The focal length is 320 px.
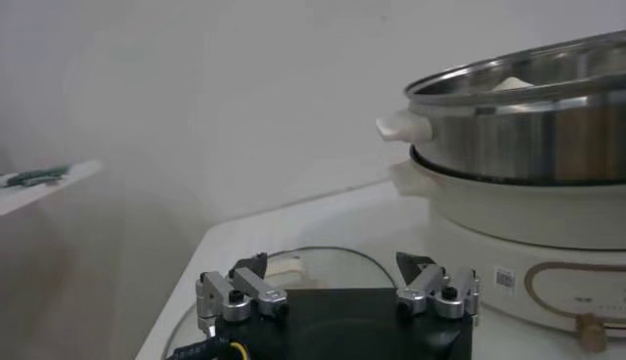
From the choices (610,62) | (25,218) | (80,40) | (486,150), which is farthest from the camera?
(25,218)

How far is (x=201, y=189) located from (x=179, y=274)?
0.713ft

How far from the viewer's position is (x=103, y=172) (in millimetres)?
652

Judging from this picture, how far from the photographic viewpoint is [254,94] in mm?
632

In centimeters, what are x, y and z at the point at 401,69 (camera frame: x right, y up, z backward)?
(17.0, 22.5, -63.9)

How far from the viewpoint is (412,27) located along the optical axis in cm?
61.5

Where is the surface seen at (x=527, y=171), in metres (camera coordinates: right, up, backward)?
(0.157, 0.008, -0.237)

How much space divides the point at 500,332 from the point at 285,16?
0.58m

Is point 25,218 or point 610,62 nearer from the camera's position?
point 610,62

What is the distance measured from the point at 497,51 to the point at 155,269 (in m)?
0.87

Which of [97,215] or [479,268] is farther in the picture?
[97,215]

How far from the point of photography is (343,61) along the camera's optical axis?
625 millimetres

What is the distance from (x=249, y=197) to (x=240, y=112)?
0.594 ft

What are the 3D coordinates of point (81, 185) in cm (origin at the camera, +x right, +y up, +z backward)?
(-48.3, -0.5, -65.6)

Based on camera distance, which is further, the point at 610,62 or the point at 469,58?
the point at 469,58

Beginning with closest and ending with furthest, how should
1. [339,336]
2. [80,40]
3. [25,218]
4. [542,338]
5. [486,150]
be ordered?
[339,336] < [486,150] < [542,338] < [80,40] < [25,218]

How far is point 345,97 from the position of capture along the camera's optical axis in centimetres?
64.8

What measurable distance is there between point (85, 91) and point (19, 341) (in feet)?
2.03

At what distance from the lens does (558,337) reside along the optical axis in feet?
0.91

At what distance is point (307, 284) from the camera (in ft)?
1.20

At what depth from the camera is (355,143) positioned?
0.68 metres

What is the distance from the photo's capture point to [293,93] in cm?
63.7

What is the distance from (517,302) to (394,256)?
0.573 ft
